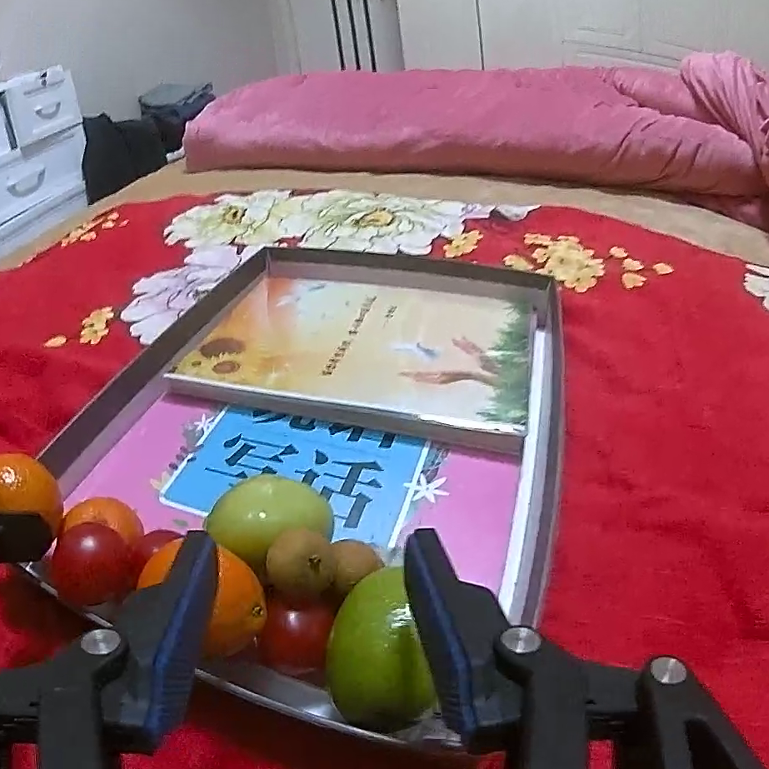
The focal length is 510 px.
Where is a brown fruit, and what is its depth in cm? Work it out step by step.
Position in the image: (300, 562)
Edges: (265, 563), (334, 563)
Size in pixels = 334 − 265 = 69 px
Actual size ≈ 2.3 cm
Depth = focal length × actual size / size in pixels = 510 × 2.3 / 69 = 17.0 cm
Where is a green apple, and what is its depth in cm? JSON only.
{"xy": [267, 506], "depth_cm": 18.3}
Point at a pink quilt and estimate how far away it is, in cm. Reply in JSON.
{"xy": [702, 145], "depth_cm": 47.1}
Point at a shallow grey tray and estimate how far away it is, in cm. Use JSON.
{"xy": [72, 453], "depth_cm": 24.5}
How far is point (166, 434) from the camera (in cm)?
27.4
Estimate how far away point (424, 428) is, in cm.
24.7
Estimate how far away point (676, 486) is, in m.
0.194
